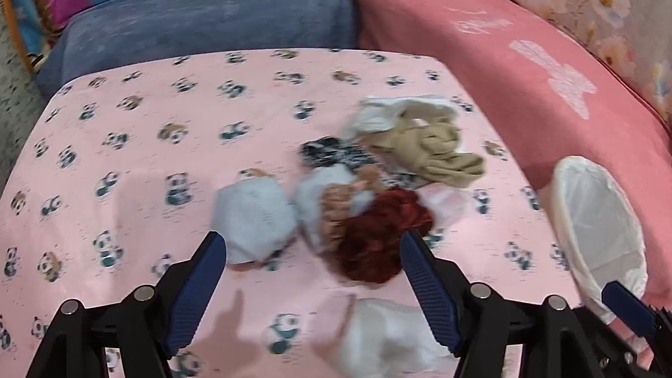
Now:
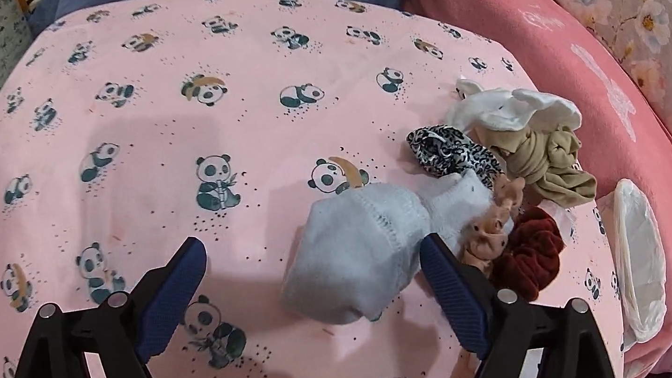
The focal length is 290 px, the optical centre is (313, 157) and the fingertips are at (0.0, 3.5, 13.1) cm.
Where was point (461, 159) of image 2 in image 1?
[337, 158]
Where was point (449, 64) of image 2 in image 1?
[362, 87]
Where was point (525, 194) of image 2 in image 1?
[417, 179]
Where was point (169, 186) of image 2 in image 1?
[150, 194]
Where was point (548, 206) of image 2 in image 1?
[433, 186]
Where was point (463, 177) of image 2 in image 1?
[323, 169]
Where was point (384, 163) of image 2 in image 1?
[289, 169]
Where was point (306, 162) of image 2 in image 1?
[233, 173]
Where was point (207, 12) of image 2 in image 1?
[175, 76]
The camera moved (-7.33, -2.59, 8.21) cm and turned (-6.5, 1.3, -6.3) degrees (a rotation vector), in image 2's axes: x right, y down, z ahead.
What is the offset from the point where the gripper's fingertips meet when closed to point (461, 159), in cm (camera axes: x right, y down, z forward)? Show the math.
In image 1: (337, 158)
Lens distortion: too large to triangulate
Depth by eye ≈ 15.9 cm
Right of the camera ≈ 8.9 cm
Down from the camera ≈ 0.1 cm
Offset = (right, down, depth) - fingertips = (8.9, 0.1, 15.9) - (0.0, 3.5, 13.1) = (8.9, -3.4, 2.8) cm
Between the fingers? no
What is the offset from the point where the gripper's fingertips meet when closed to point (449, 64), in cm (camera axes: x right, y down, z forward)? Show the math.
In image 1: (362, 87)
Lens distortion: too large to triangulate
Depth by eye ≈ 26.5 cm
Right of the camera ≈ 14.0 cm
Down from the camera ≈ -9.6 cm
Offset = (right, down, depth) - fingertips = (14.0, -9.6, 26.5) - (0.0, 3.5, 13.1) = (14.0, -13.1, 13.4) cm
Between the fingers? no
